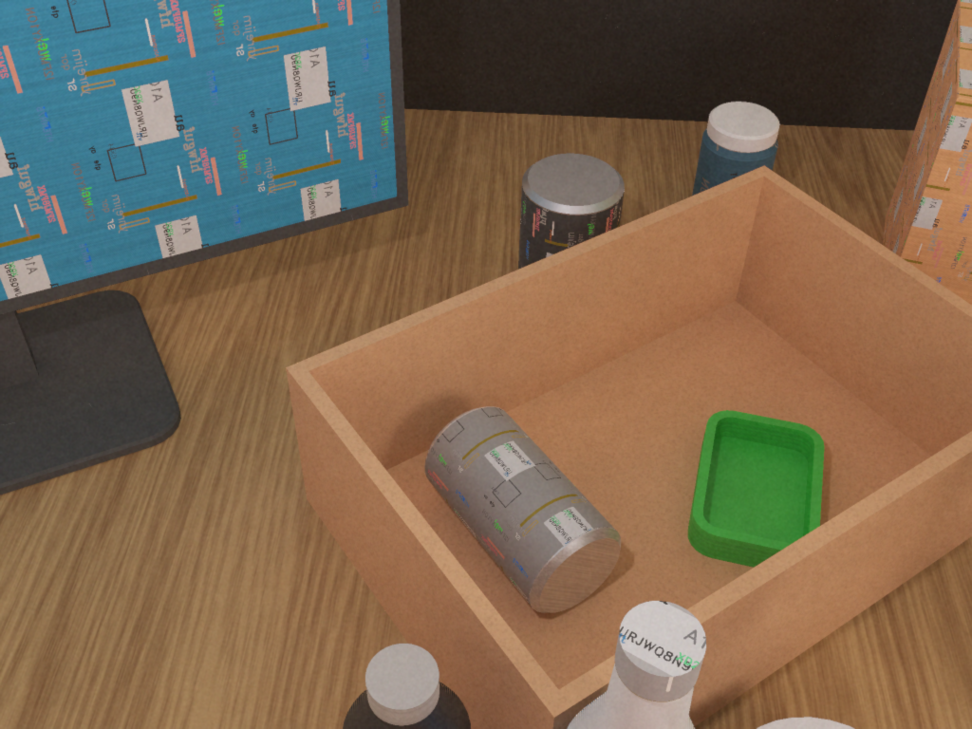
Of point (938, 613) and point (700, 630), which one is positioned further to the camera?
point (938, 613)

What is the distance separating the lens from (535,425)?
29.80 inches

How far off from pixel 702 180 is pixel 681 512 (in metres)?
0.313

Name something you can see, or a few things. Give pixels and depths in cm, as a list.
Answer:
- tray [755,487]: 71.6 cm

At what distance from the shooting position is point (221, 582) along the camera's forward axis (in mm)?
665

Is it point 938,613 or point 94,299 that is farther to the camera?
point 94,299

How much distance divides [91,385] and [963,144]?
61.4 cm

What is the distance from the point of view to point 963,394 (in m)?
0.697

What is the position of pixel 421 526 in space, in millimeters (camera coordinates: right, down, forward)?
(-32, 81, 548)

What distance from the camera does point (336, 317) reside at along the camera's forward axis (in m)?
0.839

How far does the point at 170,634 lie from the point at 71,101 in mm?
320

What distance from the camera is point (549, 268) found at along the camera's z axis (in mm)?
696

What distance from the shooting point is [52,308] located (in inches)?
32.55

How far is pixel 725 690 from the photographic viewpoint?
1.949ft

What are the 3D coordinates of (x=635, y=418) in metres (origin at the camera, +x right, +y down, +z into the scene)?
(0.105, 0.038, 0.763)

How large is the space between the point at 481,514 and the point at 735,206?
0.988ft

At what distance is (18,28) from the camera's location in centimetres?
60.4
